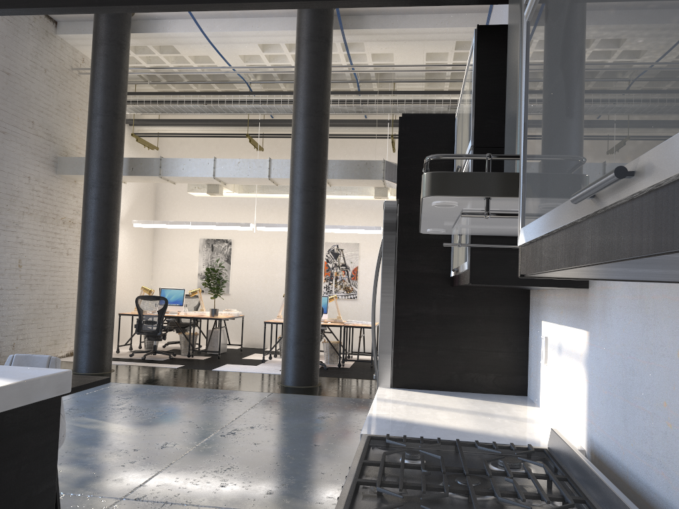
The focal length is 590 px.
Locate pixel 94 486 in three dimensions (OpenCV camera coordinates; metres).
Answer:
(-1.58, 1.44, 3.80)

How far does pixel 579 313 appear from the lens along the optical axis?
1873 mm

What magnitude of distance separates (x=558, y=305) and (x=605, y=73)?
1752 millimetres

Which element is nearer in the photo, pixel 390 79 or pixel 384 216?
pixel 384 216

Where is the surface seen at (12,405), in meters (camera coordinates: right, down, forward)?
(-1.16, 0.50, 2.08)

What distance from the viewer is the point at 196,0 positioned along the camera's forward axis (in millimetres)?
1819

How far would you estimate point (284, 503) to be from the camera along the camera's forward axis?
364cm

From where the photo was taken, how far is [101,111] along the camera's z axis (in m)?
8.51

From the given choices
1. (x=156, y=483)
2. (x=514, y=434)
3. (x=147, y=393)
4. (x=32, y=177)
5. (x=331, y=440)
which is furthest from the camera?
(x=32, y=177)

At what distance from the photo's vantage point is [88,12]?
75.1 inches

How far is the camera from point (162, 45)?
31.6 ft

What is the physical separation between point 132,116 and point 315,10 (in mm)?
5426

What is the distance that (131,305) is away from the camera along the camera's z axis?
12163 millimetres

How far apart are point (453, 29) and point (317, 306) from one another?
4.52m

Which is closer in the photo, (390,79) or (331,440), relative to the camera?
(331,440)

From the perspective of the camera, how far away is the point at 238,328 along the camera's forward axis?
12.7 metres

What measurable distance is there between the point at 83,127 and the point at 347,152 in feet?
17.1

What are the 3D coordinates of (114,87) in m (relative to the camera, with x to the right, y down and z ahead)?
(-3.29, -2.58, 8.58)

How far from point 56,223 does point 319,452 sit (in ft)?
22.5

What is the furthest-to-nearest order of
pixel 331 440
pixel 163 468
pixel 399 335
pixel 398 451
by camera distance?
pixel 331 440 → pixel 163 468 → pixel 399 335 → pixel 398 451

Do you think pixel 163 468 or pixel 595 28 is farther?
pixel 163 468

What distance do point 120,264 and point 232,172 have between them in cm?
394

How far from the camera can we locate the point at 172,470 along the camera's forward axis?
165 inches
